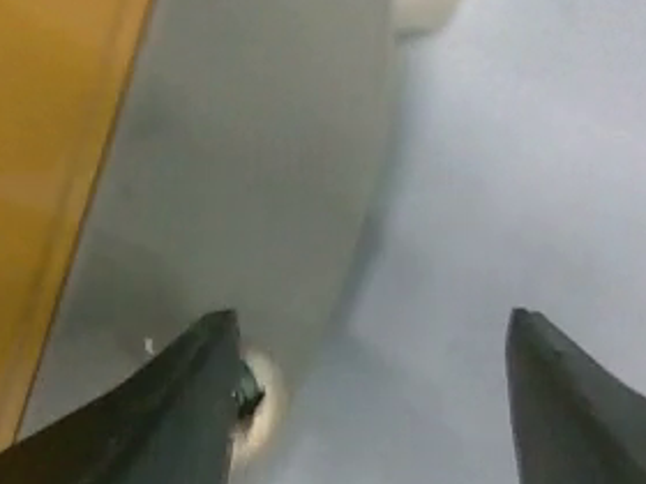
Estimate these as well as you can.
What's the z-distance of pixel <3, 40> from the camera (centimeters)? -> approx. 9.9 cm
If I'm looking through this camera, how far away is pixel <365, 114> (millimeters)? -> approx. 157 mm
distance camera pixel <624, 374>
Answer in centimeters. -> approx. 17.4 cm
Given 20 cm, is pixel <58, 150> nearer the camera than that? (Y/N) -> Y
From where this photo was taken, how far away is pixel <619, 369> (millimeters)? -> approx. 175 mm
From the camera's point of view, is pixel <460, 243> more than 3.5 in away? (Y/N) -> Y
